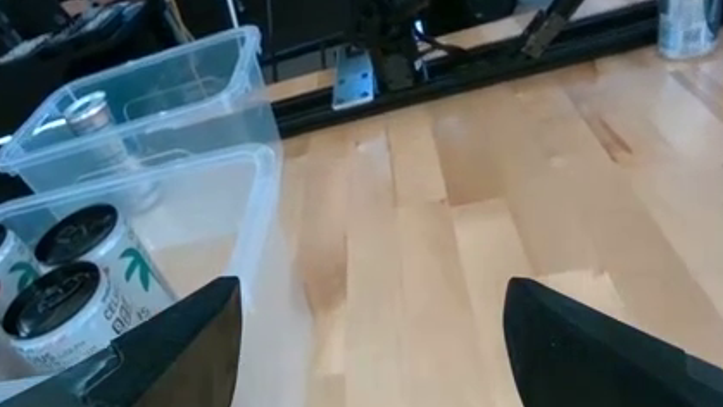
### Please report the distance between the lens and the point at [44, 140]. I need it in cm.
Approximately 53.9 cm.

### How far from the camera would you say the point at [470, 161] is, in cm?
Its depth is about 55.0 cm.

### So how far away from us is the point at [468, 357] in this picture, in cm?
37.5 cm.

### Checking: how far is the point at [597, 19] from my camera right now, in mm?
Somewhere near 684 mm.

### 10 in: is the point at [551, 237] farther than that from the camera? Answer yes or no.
Yes

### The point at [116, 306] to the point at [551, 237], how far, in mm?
My estimate is 321 mm.

